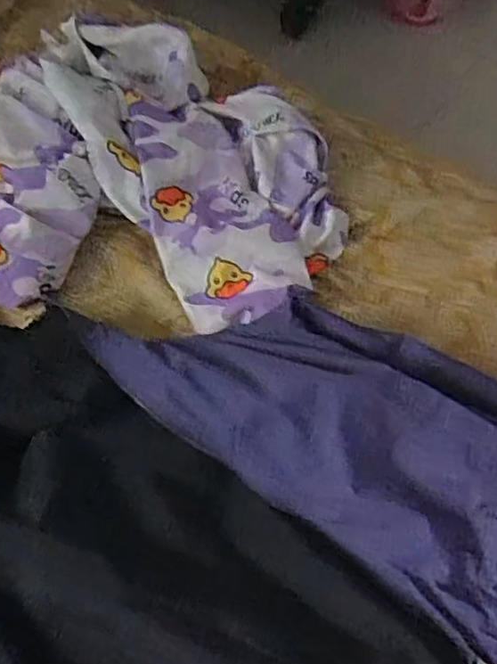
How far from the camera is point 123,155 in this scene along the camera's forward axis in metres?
0.691

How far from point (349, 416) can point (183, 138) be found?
1.274ft

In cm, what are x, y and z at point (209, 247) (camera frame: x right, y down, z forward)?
(-4.1, -9.0, 66.7)

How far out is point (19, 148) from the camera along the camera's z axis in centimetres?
70.0

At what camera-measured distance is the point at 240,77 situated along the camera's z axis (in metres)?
0.903

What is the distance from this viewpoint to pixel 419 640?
19.82 inches

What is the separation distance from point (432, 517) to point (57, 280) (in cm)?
43.4

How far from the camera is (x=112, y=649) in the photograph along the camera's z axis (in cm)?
47.6

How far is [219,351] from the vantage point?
1.850 feet

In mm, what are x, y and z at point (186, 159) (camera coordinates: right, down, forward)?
(-71, -197, 714)

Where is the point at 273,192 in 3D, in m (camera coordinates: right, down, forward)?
(0.028, -0.158, 0.712)

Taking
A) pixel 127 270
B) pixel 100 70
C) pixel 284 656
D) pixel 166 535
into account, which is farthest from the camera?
pixel 100 70

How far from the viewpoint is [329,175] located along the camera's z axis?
75.7 centimetres

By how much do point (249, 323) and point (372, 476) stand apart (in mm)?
178

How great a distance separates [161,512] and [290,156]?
1.424 ft

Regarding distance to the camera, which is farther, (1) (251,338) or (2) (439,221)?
(2) (439,221)

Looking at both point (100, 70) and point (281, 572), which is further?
point (100, 70)

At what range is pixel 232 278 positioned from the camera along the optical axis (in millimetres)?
660

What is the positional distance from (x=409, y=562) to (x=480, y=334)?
260 mm

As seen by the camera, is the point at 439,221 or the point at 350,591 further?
the point at 439,221

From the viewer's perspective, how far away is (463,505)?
0.525m

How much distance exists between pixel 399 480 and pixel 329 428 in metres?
0.073

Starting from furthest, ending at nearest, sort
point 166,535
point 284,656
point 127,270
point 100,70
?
point 100,70, point 127,270, point 166,535, point 284,656
